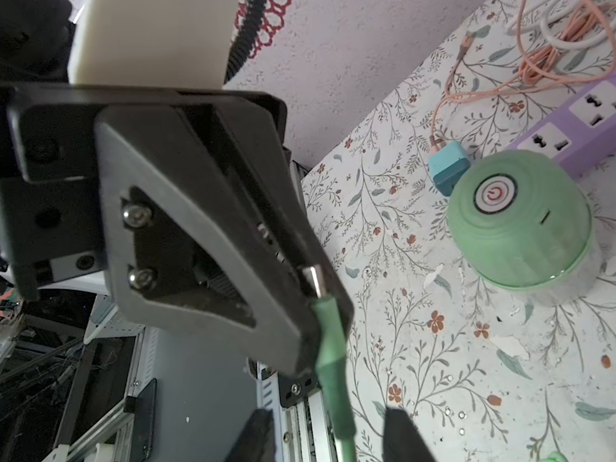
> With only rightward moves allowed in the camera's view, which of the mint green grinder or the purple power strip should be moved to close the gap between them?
the mint green grinder
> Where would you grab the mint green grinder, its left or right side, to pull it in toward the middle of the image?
left
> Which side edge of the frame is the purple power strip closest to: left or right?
right
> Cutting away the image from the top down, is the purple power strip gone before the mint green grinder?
yes
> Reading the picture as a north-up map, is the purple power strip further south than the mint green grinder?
no
